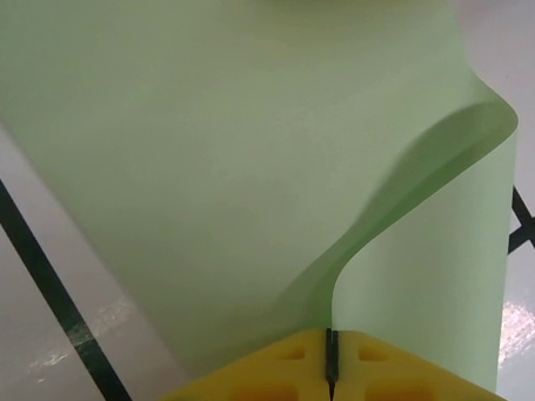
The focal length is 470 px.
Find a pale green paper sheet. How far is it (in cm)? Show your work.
Pixel: (229, 129)
Edges: (9, 127), (512, 151)
Apparent size = √((512 - 9)² + (151 - 127)²) = 504 px
True size ≈ 11.4 cm
Distance from the camera = focal length · true size / apparent size = 470 · 11.4 / 504 = 10.6 cm
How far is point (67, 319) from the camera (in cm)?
8.9
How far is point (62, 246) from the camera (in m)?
0.091
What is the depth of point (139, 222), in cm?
9.5
